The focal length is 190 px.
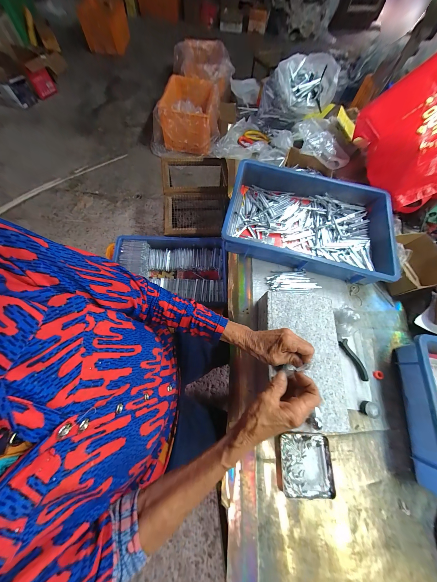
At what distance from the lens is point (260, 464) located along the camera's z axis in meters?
0.355

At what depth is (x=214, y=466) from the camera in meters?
0.239

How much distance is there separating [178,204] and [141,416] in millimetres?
1152

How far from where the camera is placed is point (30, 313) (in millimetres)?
139

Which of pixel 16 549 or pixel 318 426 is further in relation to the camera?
pixel 318 426

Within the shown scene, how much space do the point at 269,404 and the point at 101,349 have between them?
21.7cm

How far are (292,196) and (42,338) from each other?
67.2 cm

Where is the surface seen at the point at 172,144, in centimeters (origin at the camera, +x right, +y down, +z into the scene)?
(-40.8, -129.0, 164.9)

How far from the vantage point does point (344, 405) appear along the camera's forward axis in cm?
33.4

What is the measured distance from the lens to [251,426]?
24.2 centimetres

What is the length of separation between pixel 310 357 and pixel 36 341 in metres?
0.325

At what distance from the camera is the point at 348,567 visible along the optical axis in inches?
12.38

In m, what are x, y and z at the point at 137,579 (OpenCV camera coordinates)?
(-0.287, 1.017, 0.662)

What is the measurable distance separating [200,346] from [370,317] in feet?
1.460

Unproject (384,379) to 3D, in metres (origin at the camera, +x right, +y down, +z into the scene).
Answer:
(0.384, 0.205, 0.433)

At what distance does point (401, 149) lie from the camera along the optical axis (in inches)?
19.81

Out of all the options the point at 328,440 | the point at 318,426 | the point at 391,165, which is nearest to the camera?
the point at 318,426

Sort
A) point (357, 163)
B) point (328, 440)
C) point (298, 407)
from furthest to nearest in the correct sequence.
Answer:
point (357, 163) → point (328, 440) → point (298, 407)

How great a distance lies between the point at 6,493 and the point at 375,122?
3.036 ft

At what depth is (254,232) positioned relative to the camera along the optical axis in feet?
1.776

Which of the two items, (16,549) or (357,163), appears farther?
(357,163)

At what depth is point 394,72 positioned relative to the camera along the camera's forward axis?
0.969m

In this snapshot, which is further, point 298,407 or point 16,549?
point 298,407
